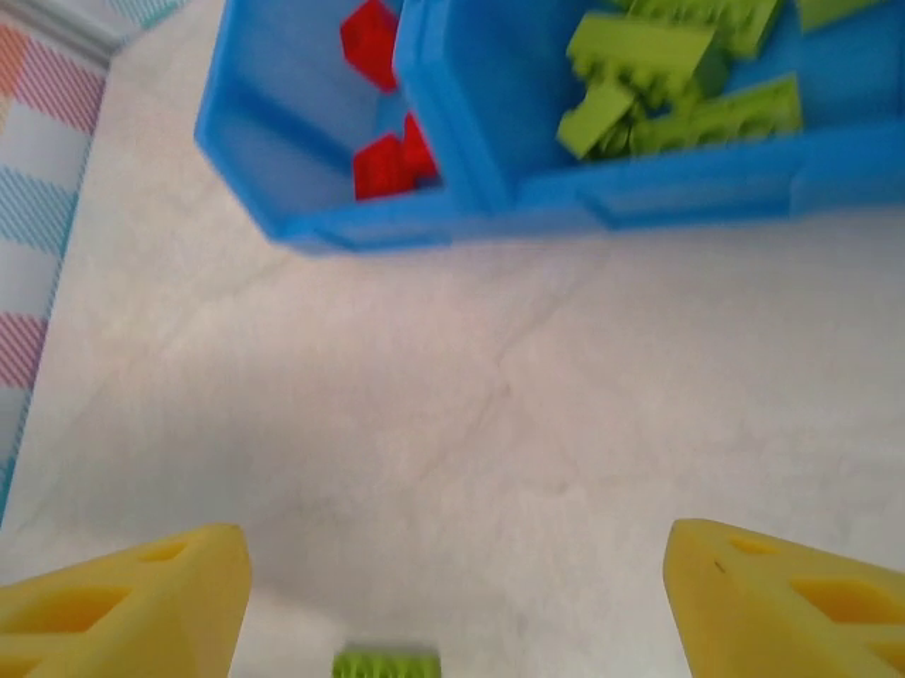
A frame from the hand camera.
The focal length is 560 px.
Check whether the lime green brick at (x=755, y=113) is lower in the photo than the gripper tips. no
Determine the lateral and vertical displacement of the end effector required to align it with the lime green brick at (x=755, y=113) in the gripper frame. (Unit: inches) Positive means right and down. (4.8, -2.2)
